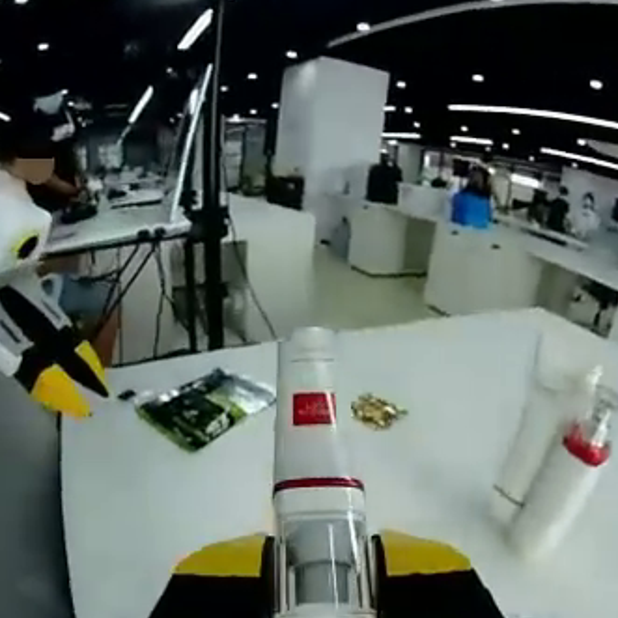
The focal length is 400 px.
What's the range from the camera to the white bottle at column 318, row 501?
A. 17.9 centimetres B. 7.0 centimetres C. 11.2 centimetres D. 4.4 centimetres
C
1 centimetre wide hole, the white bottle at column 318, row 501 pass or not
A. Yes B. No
B
